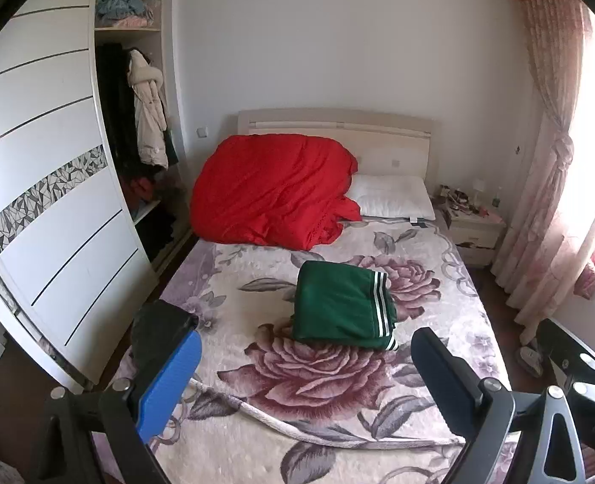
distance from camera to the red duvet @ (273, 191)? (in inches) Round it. About 47 in.
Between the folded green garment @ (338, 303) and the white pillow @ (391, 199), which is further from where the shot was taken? The white pillow.
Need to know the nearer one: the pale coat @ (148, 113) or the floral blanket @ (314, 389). The floral blanket.
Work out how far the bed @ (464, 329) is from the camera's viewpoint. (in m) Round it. About 0.73 m.
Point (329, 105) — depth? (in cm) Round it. About 155 cm.
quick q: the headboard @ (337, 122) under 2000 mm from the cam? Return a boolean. True
